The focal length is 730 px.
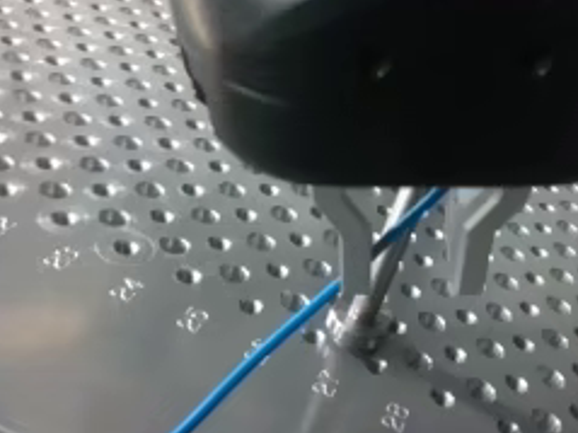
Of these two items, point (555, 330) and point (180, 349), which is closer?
point (180, 349)

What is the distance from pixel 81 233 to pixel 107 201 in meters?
0.02

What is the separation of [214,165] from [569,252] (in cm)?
14.4

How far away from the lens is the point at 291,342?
7.95 inches

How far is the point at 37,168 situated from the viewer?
0.24 meters

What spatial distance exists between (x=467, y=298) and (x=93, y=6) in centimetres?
22.2

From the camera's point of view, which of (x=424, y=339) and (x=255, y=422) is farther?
(x=424, y=339)

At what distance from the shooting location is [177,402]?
17.6 cm

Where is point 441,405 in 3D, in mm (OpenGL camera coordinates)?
(42, -52, -197)

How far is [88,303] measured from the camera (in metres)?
0.20

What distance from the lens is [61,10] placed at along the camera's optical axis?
0.33 m

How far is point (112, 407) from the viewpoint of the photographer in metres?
0.17

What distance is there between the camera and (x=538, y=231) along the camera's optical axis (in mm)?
290

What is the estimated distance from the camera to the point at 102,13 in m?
0.34

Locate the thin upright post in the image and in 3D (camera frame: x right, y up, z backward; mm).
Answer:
(376,284), at (24, -18, -198)

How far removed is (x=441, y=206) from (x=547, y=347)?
0.07 metres

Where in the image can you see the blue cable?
(223, 388)

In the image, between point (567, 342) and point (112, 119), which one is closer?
point (567, 342)

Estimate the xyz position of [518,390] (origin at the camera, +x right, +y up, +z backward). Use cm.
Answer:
(6.9, -5.2, -21.3)
